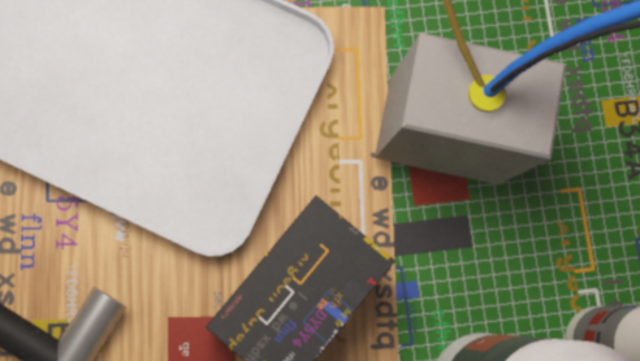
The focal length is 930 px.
Please determine how far apart the spot at (115, 21) and the tray at (122, 73) are.
Options: 4.0 centimeters | 6.6 centimeters | 2.4 centimeters | 10.9 centimeters
4.0 centimeters
Pick the nearer of the spot at (115, 21) and the box at (301, 295).
Options: the box at (301, 295) | the spot at (115, 21)
the box at (301, 295)
camera to the tray at (122, 73) distance pls
Options: 66.2 centimeters | 358.4 centimeters | 116.2 centimeters | 204.1 centimeters
66.2 centimeters
Compute the depth difference, the spot at (224, 259) minus the spot at (420, 130).
Options: 9.3 centimeters | 18.0 centimeters | 4.8 centimeters
9.3 centimeters
If I'm looking through this camera, how far away is the spot at (142, 174)?
Options: 7.3 centimeters | 15.2 centimeters | 31.5 centimeters | 65.3 centimeters
65.3 centimeters
